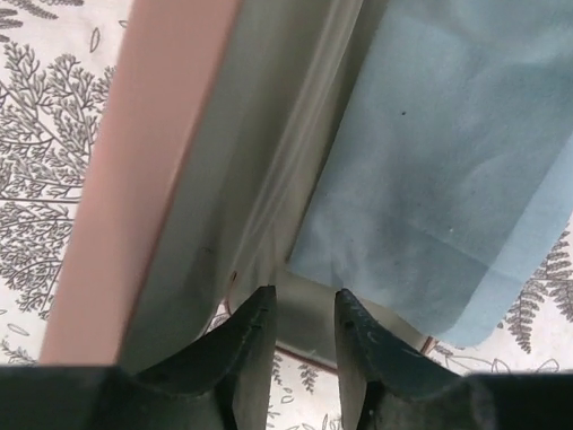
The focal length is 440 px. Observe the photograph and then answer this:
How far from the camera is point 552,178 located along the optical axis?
134mm

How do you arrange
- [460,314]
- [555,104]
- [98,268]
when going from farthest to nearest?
[460,314], [555,104], [98,268]

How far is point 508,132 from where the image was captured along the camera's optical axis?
0.133 m

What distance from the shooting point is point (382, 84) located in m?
0.135

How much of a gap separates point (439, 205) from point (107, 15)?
0.121 metres

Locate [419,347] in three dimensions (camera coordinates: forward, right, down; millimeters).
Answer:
(155, 49, 48)

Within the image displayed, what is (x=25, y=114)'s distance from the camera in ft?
0.511

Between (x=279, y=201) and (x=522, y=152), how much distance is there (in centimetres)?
7.8

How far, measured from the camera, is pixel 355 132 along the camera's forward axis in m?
0.139

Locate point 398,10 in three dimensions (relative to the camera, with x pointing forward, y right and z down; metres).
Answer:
(0.129, 0.033, -0.059)

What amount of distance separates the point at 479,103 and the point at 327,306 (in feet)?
0.273

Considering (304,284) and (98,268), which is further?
(304,284)

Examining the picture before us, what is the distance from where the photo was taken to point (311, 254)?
15.0cm

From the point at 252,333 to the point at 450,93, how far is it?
0.092 meters

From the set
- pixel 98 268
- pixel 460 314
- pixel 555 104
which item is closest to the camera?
pixel 98 268

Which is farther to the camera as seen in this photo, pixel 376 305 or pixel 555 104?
pixel 376 305

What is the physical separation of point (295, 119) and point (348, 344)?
0.065 meters

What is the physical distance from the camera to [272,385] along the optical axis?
0.554ft

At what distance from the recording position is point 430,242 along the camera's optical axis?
0.476 feet

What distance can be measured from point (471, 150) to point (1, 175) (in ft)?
0.532

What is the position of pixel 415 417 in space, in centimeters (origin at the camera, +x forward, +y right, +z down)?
(4.4, 1.3, 2.1)

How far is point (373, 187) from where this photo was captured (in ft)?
0.470

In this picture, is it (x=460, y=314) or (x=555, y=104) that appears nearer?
(x=555, y=104)
